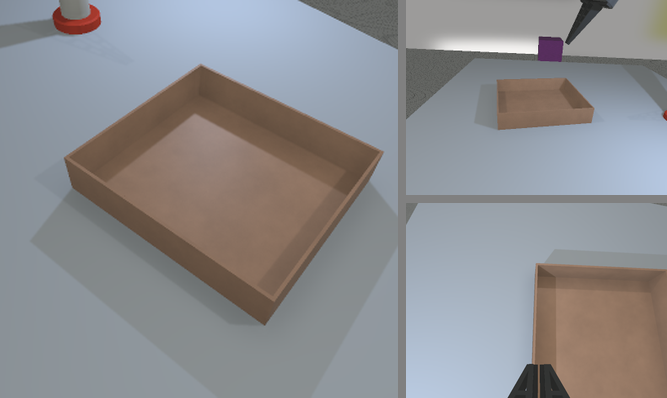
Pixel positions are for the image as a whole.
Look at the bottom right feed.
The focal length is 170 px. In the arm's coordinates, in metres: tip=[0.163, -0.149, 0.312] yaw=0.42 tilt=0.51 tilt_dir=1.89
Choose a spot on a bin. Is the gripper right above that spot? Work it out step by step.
Bin: at (602, 329)
Where the gripper would land: (531, 358)
Error right in the picture ≈ 0.150 m
Error up in the picture ≈ 0.058 m
Picture right, in the arm's axes = (cos(yaw), sin(yaw)) = (cos(0.42), sin(0.42)) = (0.913, 0.408)
Picture up, in the arm's axes = (-sin(yaw), cos(yaw)) = (-0.408, 0.913)
Move = error right × picture right + error up × picture up = 0.150 × (0.913, 0.408) + 0.058 × (-0.408, 0.913) = (0.113, 0.114) m
New position = tip + move = (0.163, -0.149) + (0.113, 0.114) = (0.276, -0.035) m
Distance to move = √(0.113² + 0.114²) = 0.161 m
Lined up (within 0.02 m)? 0.161 ≥ 0.02, so no
